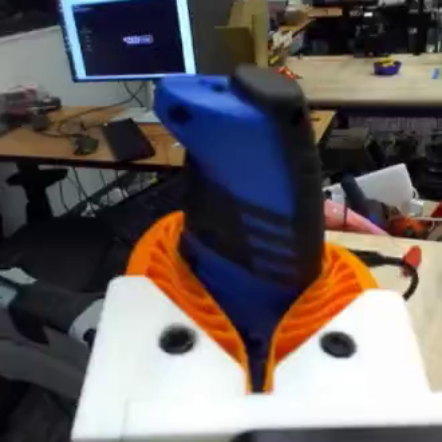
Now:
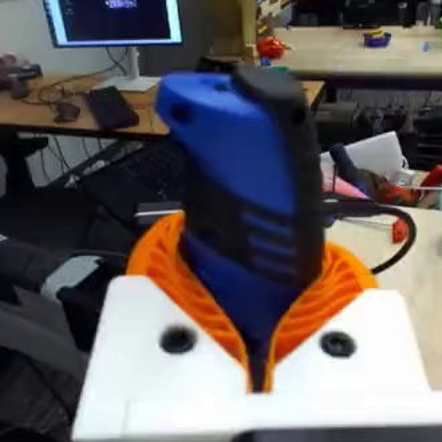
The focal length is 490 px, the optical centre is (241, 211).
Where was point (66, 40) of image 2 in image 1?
[85, 75]
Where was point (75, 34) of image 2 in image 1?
[94, 68]
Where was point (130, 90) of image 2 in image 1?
[146, 122]
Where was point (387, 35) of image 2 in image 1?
[397, 63]
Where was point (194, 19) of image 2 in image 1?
[208, 51]
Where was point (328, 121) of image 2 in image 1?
[340, 147]
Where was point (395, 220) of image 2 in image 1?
[406, 252]
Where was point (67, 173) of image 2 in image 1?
[84, 201]
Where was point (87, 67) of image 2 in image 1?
[105, 101]
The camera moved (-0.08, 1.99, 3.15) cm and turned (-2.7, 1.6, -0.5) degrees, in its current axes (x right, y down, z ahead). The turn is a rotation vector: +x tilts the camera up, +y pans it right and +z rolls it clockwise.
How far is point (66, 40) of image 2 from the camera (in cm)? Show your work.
In image 1: (85, 75)
Lens distortion: small
Without the rotation = (85, 75) rotated by (2.7, -1.6, 0.5) degrees = (69, 47)
Parallax in y = 47 - 40 = 7 px, too small to triangulate
Estimated depth: about 204.0 cm
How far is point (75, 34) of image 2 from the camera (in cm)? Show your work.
In image 1: (94, 68)
Lens distortion: small
Without the rotation = (94, 68) rotated by (2.7, -1.6, 0.5) degrees = (78, 40)
Parallax in y = 40 - 34 = 6 px, too small to triangulate
Estimated depth: about 201.0 cm
